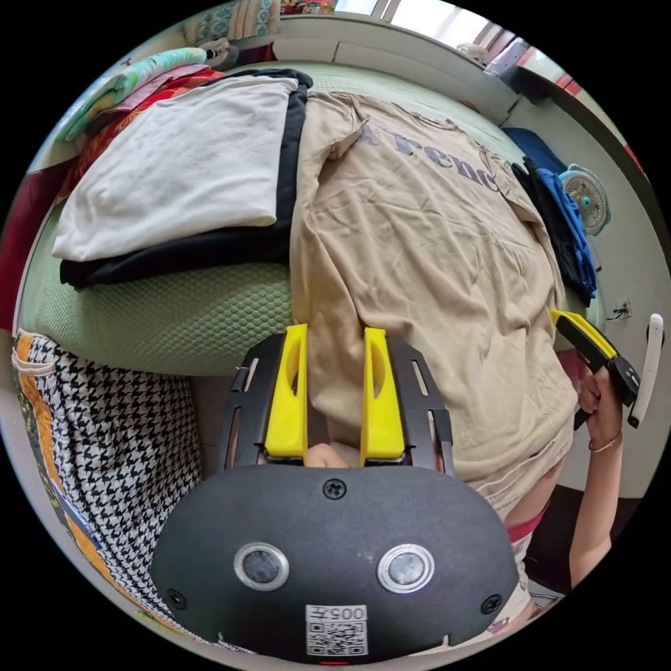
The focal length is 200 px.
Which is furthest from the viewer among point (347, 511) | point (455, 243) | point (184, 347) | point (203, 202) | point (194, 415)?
point (194, 415)

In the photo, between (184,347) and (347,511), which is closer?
(347,511)

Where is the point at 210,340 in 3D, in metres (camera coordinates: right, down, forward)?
(-0.139, -0.001, 0.187)

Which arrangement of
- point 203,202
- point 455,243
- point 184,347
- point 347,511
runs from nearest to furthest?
point 347,511, point 203,202, point 184,347, point 455,243

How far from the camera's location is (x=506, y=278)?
0.22 meters

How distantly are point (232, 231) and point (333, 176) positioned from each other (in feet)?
0.53

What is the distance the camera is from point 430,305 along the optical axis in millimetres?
208

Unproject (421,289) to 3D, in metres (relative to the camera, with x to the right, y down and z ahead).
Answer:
(0.096, -0.059, 0.208)

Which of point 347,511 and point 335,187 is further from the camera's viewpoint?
point 335,187

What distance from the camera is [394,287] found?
0.21 metres

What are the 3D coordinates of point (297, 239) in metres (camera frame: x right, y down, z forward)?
(-0.038, -0.095, 0.167)

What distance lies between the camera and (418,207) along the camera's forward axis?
0.716ft

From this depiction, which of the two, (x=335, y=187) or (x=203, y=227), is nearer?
(x=203, y=227)

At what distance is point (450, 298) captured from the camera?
207mm

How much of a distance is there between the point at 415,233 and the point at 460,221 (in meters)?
0.10

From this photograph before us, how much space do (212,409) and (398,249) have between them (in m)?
0.74

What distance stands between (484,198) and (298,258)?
0.40 meters

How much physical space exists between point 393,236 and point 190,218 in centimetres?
22.1

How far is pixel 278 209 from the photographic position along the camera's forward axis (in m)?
0.16

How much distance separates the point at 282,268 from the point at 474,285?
0.24 metres

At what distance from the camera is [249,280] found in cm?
18.3

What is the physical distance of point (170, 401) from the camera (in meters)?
0.40

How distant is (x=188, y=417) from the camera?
19.66 inches
